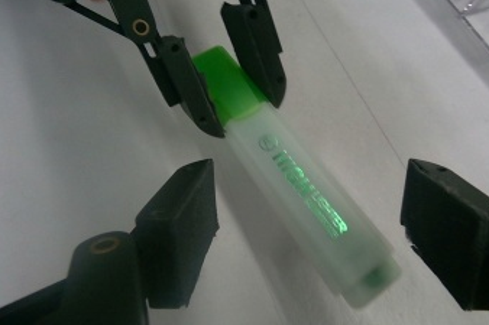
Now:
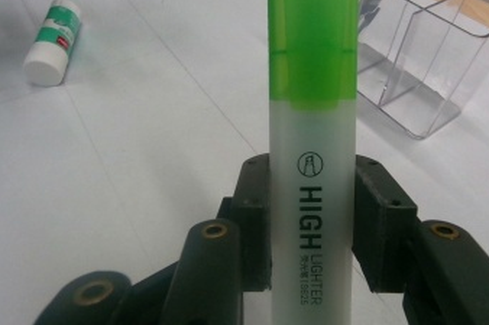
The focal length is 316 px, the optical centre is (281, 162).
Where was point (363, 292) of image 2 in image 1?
hidden
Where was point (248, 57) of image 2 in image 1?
out of view
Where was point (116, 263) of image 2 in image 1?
hidden
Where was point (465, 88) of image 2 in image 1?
out of view
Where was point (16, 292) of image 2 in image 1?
[80, 176]
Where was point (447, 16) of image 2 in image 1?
out of view
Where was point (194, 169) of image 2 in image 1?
hidden
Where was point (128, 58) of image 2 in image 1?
out of view
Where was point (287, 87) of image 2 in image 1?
moved
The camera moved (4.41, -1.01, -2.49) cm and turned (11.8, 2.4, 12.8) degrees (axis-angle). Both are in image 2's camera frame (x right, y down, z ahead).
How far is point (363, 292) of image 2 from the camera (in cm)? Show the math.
In image 1: hidden, so can't triangulate
Depth ≈ 17.0 cm
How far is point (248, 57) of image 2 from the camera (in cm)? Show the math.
In image 1: out of view, so can't triangulate
Depth ≈ 29.0 cm
